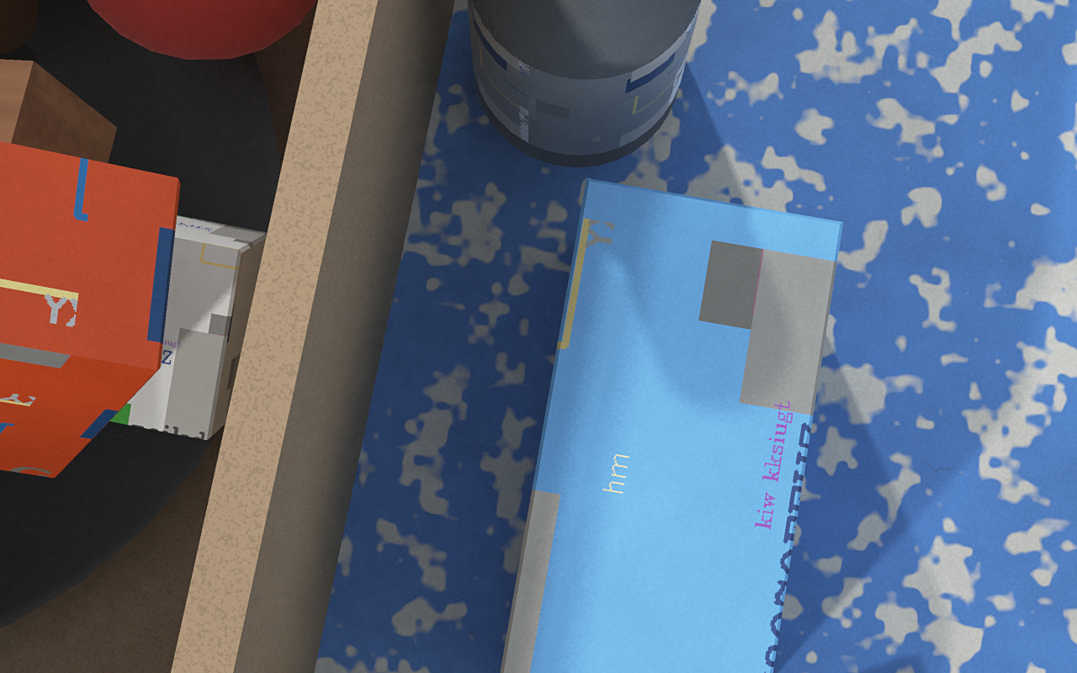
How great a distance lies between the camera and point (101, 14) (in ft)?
1.851

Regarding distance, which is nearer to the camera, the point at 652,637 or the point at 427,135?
the point at 652,637

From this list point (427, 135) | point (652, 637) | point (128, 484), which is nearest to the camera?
point (652, 637)

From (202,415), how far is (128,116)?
4.23 inches

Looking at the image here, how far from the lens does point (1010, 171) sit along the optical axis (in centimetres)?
62.7

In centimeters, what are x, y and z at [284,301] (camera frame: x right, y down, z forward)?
(-5.0, -0.7, 44.8)

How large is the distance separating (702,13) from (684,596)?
0.184 meters

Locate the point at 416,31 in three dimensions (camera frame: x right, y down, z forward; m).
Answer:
(-0.029, -0.074, 0.546)

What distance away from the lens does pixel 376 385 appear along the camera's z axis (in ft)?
2.023

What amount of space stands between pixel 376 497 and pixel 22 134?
164 mm

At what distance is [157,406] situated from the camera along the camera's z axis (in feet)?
1.805

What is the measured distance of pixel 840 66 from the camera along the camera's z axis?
631mm

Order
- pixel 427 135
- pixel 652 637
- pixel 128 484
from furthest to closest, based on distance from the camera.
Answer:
1. pixel 427 135
2. pixel 128 484
3. pixel 652 637

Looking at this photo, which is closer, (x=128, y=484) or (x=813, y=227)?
(x=813, y=227)

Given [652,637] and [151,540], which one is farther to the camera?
[151,540]

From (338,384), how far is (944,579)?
0.607 feet

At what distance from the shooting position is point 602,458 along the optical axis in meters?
0.534

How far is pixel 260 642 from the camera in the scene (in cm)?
47.1

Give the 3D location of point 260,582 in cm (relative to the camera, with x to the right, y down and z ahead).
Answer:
(-5.5, 4.9, 45.1)

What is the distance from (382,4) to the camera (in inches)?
18.37

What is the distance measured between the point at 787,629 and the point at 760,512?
3.36 inches

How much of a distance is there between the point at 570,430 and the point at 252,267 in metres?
0.093

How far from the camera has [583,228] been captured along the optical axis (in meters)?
0.542
